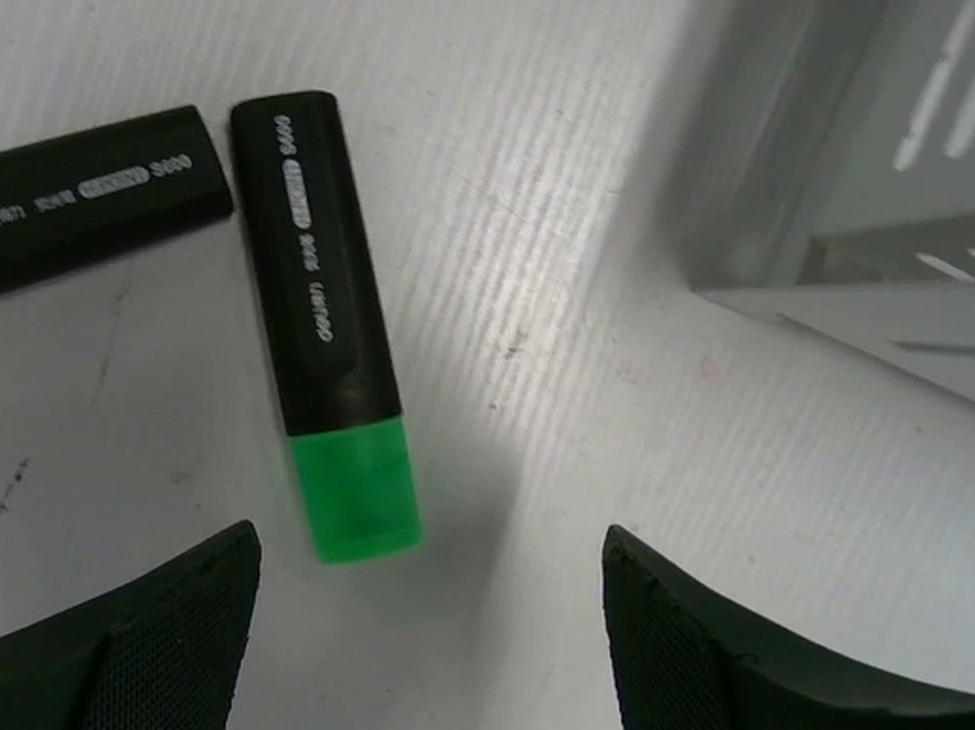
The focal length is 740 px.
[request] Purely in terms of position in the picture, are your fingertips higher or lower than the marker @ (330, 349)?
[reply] lower
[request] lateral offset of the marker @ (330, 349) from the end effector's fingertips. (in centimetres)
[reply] 2.2 cm left
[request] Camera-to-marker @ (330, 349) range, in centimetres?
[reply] 16.3 cm
